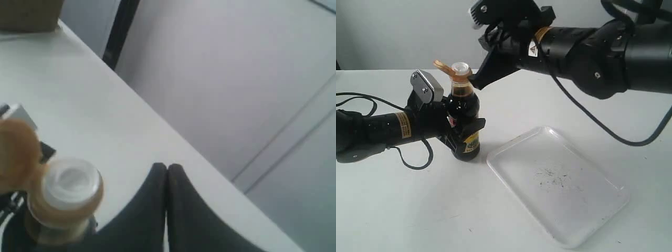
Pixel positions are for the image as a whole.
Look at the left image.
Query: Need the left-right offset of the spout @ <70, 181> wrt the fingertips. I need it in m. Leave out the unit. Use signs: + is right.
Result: -0.052
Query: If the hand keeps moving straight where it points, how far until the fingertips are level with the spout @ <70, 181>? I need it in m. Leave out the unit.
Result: 0.019
